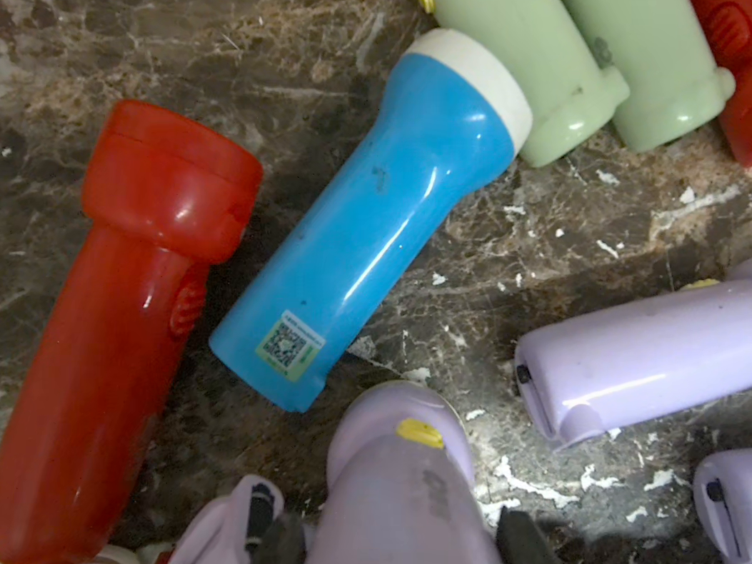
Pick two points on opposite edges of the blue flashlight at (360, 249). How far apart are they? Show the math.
Real size ≈ 11.3 cm
Opposite edges: (262, 393), (493, 56)
Size in pixels = √((493 − 262)² + (393 − 56)²) = 409 px
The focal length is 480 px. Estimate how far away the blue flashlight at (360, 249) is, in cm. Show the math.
Depth = focal length × real size / size in pixels = 480 × 11.3 / 409 = 13.3 cm
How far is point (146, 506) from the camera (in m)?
0.16
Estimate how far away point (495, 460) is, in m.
0.18
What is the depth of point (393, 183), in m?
0.14
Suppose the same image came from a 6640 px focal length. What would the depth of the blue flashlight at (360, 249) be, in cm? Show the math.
Depth = focal length × real size / size in pixels = 6640 × 11.3 / 409 = 183.5 cm
